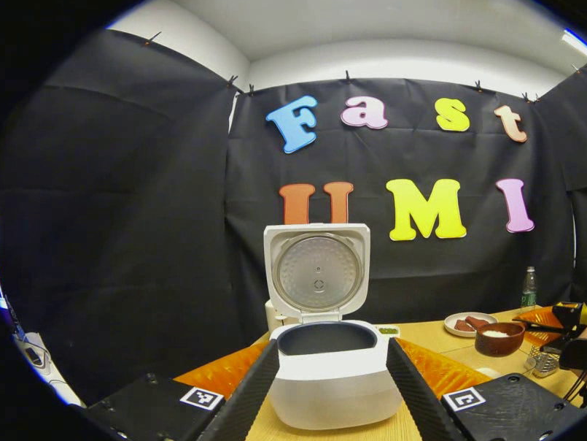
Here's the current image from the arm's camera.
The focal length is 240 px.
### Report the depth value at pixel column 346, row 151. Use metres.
Roughly 0.923 m

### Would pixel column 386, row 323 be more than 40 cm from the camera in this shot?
Yes

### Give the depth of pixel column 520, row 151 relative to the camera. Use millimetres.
Roughly 647 mm

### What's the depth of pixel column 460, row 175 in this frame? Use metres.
Roughly 0.773 m

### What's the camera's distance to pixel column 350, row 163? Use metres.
Roughly 0.909 m

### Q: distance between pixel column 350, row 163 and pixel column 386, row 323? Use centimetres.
Roughly 74.3 cm

